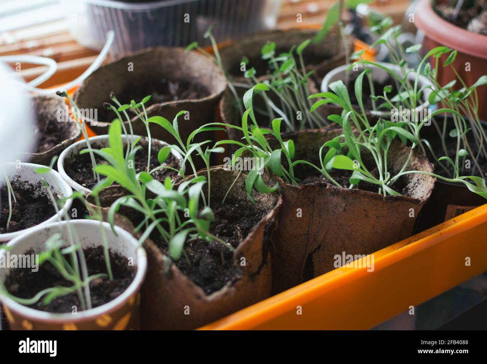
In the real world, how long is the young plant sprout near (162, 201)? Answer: 3.3 in
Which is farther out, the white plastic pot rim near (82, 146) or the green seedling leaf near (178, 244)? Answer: The white plastic pot rim
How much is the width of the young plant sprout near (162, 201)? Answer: 2.2 in
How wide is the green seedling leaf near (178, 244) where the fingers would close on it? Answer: 0.3 in
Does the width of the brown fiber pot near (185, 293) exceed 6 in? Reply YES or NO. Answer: NO
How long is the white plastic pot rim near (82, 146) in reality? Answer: 2.7 in
